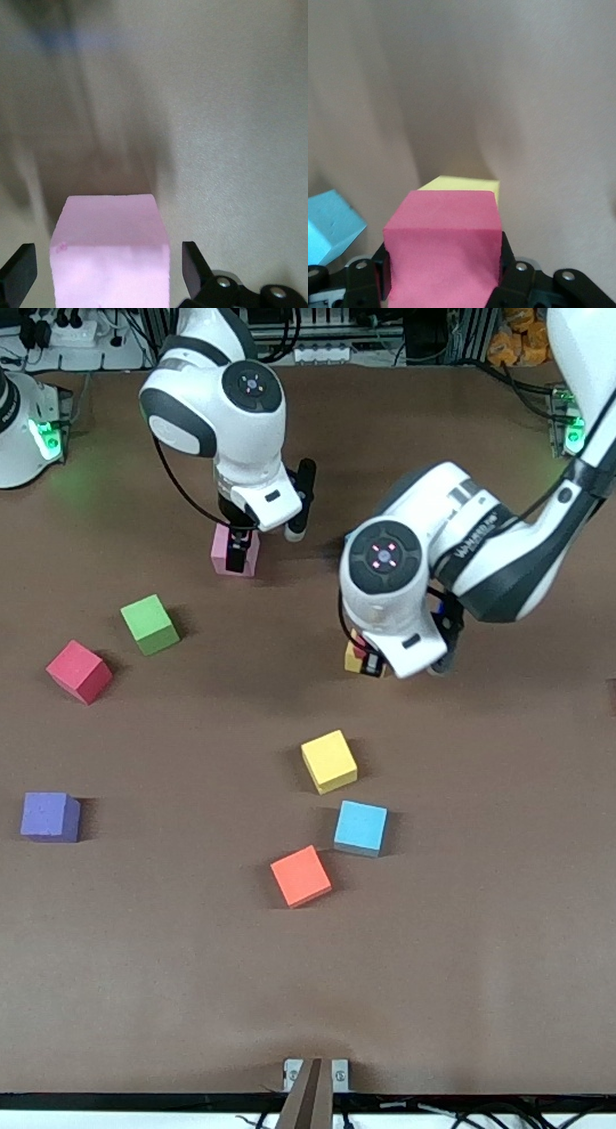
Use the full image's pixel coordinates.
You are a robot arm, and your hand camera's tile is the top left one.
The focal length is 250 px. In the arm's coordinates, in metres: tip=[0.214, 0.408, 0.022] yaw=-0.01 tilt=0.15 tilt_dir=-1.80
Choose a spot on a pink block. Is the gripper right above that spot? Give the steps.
Pink block: pixel (110, 256)
Where the gripper would land: (109, 245)
Error right in the image ≈ 0.003 m
Error up in the image ≈ 0.017 m (measured parallel to the ground, though from here the point appears below the landing spot)
Image right, in the arm's axes = (cos(yaw), sin(yaw)) = (cos(-0.01), sin(-0.01)) = (1.000, -0.010)
Image up, in the arm's axes = (-sin(yaw), cos(yaw)) = (0.010, 1.000)
Move = error right × image right + error up × image up = 0.003 × (1.000, -0.010) + 0.017 × (0.010, 1.000) = (0.003, 0.017) m
Goal = tip + move = (0.214, 0.408) + (0.003, 0.017) = (0.217, 0.425) m
Length of the move = √(0.003² + 0.017²) = 0.017 m
Lined up (within 0.02 m)? 0.017 < 0.02, so yes
